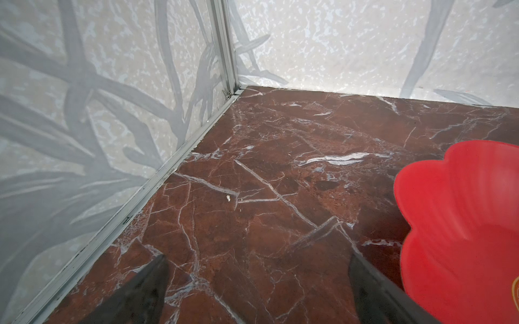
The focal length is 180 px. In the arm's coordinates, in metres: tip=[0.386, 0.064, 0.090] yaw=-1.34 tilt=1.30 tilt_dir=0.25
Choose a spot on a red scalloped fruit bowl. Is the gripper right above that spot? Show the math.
Red scalloped fruit bowl: pixel (456, 195)
Going straight down, the gripper lands at: (266, 306)
Offset right in the picture ≈ 0.188 m
Offset up in the picture ≈ 0.070 m
Picture right, in the arm's axes = (cos(yaw), sin(yaw)) = (cos(-1.34), sin(-1.34)) = (0.229, -0.973)
Picture up, in the arm's axes = (-sin(yaw), cos(yaw)) = (0.973, 0.229)
Move = offset right * picture right + offset up * picture up = 0.188 * (0.229, -0.973) + 0.070 * (0.973, 0.229) = (0.111, -0.167) m
New position = tip + move = (0.386, 0.064) + (0.111, -0.167) = (0.497, -0.103) m
Distance to move = sqrt(0.111^2 + (-0.167)^2) = 0.201 m
Lined up (within 0.02 m)? 0.201 >= 0.02, so no
